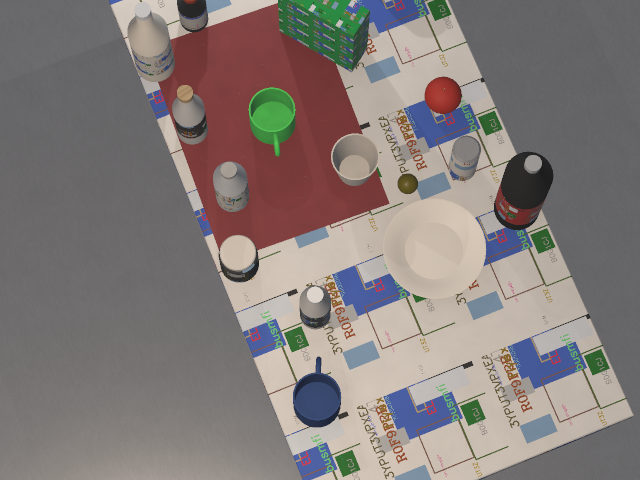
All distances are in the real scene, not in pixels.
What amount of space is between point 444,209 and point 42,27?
1.362m

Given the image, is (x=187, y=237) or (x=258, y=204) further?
(x=187, y=237)

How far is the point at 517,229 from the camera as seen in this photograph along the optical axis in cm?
387.3

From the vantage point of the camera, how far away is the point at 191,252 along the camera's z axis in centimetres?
466.7

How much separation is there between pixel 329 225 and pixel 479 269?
0.299 meters

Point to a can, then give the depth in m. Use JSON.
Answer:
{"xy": [464, 158], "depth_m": 3.772}

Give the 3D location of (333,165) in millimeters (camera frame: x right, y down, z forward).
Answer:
(25, -140, 3811)

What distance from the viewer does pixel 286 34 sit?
13.010 feet

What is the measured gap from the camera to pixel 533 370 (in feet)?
12.507

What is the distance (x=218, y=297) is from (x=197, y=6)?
0.965 metres

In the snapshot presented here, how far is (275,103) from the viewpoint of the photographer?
3932 mm

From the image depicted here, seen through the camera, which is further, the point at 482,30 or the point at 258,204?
the point at 482,30

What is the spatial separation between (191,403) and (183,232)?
1.308 ft

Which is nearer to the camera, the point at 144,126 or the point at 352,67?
the point at 352,67

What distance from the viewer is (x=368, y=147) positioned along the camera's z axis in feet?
12.642

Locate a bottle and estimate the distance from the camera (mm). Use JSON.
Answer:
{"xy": [315, 307], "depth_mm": 3692}

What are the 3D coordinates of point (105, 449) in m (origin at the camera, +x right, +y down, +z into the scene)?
(-0.482, 0.470, 4.558)

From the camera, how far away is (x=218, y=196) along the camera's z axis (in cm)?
381.3

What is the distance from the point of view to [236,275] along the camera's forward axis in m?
3.787
